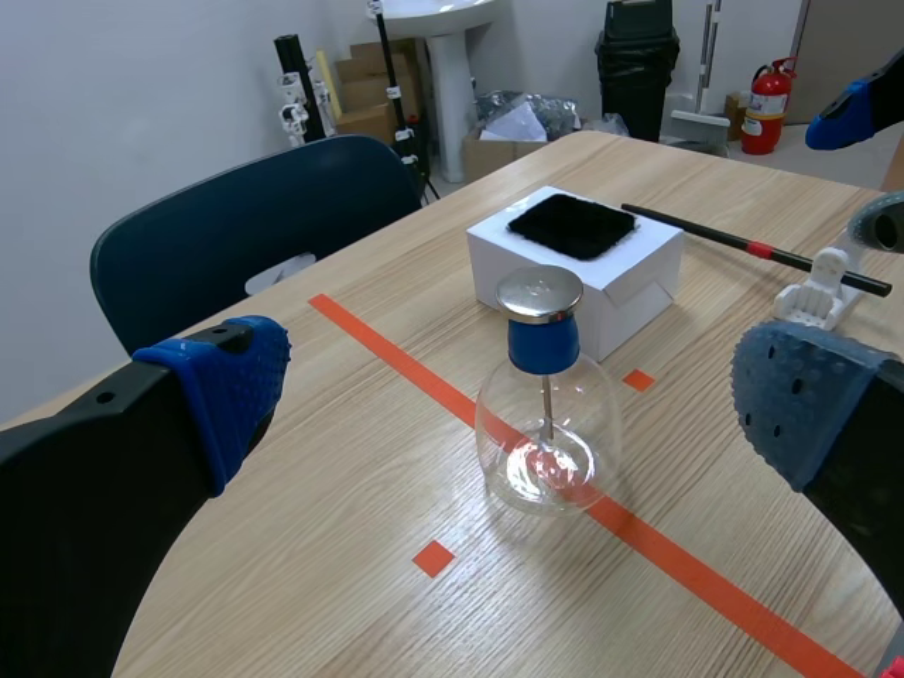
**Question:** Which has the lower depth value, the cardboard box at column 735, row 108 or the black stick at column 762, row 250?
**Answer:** The black stick.

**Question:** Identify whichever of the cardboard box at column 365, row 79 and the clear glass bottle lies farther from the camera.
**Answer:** The cardboard box.

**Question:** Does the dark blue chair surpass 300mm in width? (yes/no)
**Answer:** No.

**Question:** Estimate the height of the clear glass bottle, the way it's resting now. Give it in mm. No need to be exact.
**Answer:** About 156mm.

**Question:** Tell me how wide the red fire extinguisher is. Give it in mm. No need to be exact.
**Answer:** About 141mm.

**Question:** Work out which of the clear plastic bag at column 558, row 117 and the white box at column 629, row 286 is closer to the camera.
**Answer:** The white box.

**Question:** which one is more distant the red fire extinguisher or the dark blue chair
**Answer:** The red fire extinguisher.

